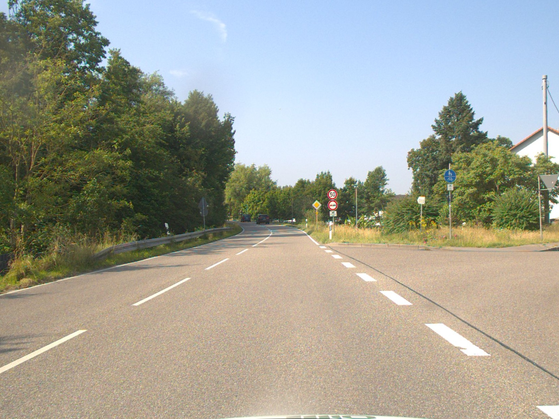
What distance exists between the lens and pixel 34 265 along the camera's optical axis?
571 inches

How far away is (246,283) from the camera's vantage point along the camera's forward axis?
11849 mm

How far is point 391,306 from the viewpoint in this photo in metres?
8.48

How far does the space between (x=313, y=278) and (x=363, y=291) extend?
2.18 m

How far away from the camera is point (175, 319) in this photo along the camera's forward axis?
795 centimetres

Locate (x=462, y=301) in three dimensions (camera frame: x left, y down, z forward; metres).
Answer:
(-2.88, 1.38, 8.80)

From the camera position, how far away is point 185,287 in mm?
11599

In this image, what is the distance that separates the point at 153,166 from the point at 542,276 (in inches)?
1642

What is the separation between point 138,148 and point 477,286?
132 feet

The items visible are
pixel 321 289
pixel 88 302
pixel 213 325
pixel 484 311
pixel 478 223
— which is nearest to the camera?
pixel 213 325

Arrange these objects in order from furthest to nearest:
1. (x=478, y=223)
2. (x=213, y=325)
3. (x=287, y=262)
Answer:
(x=478, y=223), (x=287, y=262), (x=213, y=325)

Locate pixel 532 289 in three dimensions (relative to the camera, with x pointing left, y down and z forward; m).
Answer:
(-4.44, 1.35, 9.74)

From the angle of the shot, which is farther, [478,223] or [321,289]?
[478,223]

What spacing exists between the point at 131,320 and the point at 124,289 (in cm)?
387

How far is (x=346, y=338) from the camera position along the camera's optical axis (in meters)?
6.58

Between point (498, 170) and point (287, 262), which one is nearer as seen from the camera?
point (287, 262)

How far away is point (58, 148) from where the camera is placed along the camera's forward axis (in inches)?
1137

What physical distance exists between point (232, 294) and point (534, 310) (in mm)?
5084

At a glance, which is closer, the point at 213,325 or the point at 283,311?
the point at 213,325

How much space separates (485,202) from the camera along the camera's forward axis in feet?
113

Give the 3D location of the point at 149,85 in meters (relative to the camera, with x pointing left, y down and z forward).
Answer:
(13.13, -11.96, 57.57)

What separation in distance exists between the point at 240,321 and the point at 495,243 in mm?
18632

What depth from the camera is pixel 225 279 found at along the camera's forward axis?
12763 mm
